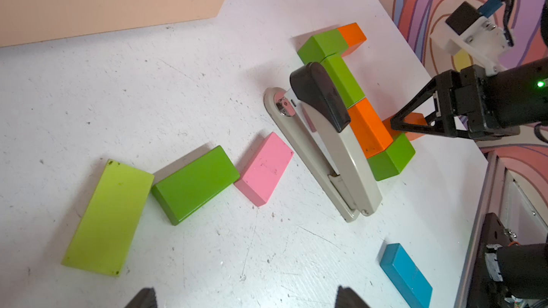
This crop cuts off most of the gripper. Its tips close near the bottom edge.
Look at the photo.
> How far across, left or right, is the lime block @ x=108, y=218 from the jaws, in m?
Approximately 0.078m to the left.
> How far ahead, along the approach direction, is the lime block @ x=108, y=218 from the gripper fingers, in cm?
Approx. 5.4cm.
